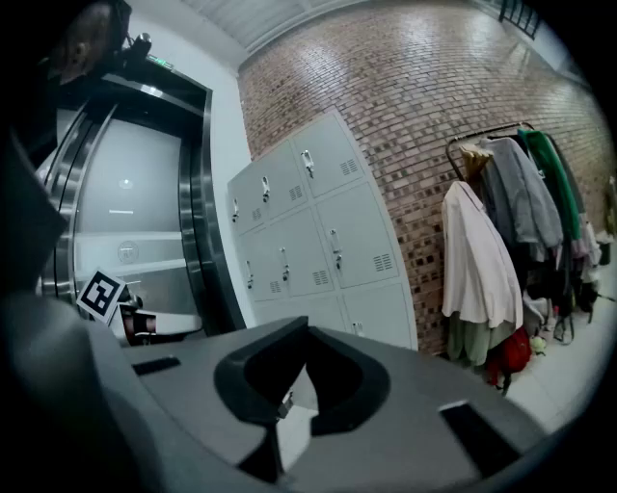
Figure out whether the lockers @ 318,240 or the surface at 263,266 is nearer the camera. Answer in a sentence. Pretty sure it's the lockers @ 318,240.
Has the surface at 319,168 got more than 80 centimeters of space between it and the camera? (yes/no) no
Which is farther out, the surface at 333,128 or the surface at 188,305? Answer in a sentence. The surface at 188,305 is further.
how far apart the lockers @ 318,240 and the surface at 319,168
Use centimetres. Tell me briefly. About 35.3 centimeters apart.
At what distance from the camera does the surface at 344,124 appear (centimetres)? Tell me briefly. Around 59.8 centimeters.
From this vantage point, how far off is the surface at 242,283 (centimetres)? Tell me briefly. Depth: 92.1 centimeters.
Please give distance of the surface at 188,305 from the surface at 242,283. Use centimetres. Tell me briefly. About 38.7 centimeters apart.
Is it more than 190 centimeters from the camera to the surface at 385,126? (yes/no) no
